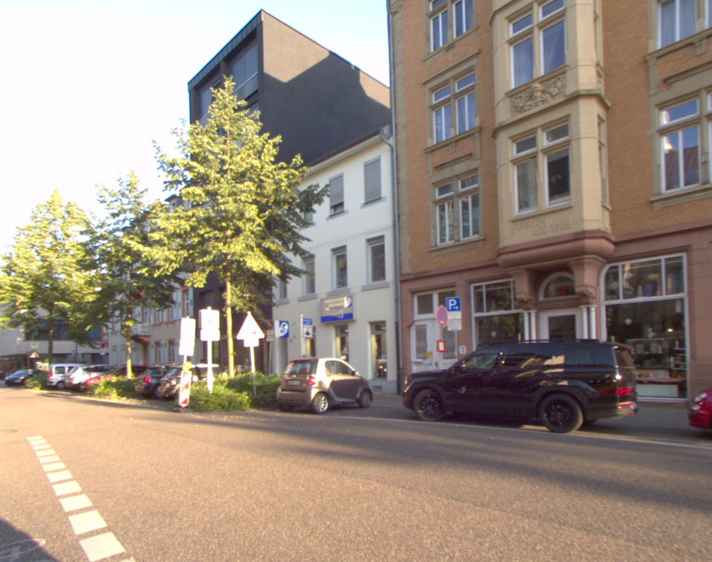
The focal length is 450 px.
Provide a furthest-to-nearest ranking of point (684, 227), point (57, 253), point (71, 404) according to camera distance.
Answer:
point (57, 253)
point (71, 404)
point (684, 227)

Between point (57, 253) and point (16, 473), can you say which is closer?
point (16, 473)

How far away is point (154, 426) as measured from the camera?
426 inches

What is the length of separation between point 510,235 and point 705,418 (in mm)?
7023

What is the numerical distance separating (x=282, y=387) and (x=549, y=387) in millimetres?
7223

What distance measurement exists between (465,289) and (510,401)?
7.18 m

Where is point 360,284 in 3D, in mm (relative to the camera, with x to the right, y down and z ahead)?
(212, 194, 18799)

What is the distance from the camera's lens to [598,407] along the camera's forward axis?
745cm

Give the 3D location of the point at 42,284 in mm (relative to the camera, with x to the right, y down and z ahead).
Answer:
(-23916, 371, 34720)

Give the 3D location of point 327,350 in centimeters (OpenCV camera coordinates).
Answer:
(-124, 314, 1990)

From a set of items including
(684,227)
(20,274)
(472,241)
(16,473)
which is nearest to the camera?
(16,473)

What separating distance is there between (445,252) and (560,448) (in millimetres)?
9595

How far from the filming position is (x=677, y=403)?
1076 centimetres

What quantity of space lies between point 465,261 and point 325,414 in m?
7.26

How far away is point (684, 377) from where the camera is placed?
10.9 m

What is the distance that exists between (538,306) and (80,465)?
468 inches

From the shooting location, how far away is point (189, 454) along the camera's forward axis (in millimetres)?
7260

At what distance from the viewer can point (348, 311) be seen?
62.1 feet

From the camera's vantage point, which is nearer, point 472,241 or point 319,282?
point 472,241

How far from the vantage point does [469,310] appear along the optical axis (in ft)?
49.7

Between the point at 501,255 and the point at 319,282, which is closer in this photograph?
the point at 501,255

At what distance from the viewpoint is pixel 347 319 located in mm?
18940

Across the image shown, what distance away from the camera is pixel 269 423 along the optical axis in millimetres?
10671
